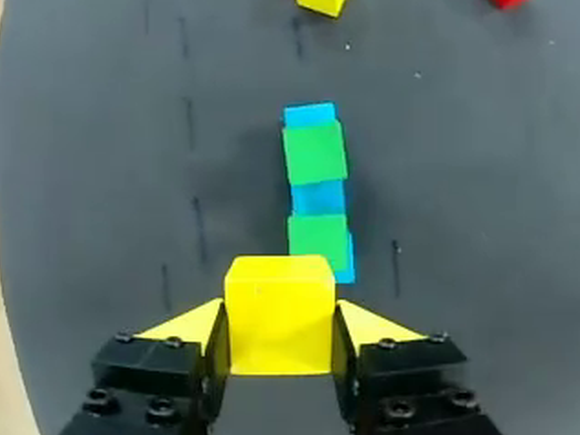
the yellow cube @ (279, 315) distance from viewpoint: 10.6 cm
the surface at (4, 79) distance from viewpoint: 27.5 cm
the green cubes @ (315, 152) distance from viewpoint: 19.4 cm
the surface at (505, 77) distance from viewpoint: 23.4 cm
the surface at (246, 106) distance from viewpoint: 25.5 cm
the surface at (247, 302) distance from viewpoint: 10.5 cm
